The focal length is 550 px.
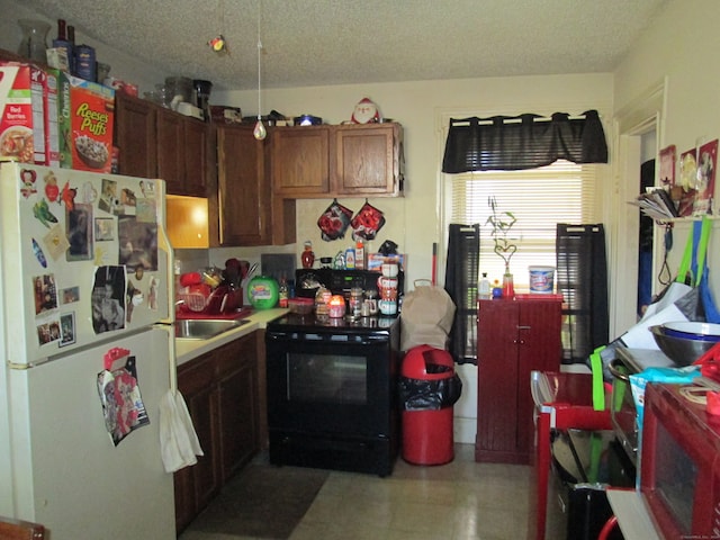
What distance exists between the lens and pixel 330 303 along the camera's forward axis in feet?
11.7

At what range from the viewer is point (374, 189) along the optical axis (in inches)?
140

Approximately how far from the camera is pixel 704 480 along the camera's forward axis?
0.91 meters

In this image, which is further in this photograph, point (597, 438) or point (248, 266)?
point (248, 266)

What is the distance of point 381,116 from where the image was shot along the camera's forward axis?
376cm

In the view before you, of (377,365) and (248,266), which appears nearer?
(377,365)

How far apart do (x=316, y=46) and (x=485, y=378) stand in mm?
2177

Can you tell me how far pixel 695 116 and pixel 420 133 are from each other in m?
1.90

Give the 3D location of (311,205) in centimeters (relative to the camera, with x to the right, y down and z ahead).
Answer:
(-35, -46, 396)

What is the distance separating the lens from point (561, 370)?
11.6 feet

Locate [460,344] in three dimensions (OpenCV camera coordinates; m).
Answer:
(0.68, 0.50, 3.71)

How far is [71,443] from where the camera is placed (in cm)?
166

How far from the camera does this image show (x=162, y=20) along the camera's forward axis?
266cm

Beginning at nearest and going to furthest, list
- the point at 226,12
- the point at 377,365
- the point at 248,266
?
the point at 226,12 → the point at 377,365 → the point at 248,266

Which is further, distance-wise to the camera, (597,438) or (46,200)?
(597,438)

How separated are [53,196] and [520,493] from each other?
8.96 feet

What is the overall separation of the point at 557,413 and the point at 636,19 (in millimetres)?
1923

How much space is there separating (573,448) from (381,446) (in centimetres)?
164

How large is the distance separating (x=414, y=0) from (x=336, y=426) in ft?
7.58

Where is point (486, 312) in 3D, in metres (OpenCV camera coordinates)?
(0.77, 0.26, 3.37)

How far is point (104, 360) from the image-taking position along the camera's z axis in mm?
1782

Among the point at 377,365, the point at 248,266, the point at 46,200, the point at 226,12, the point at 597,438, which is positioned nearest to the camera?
the point at 46,200

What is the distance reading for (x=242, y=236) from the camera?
11.6 ft
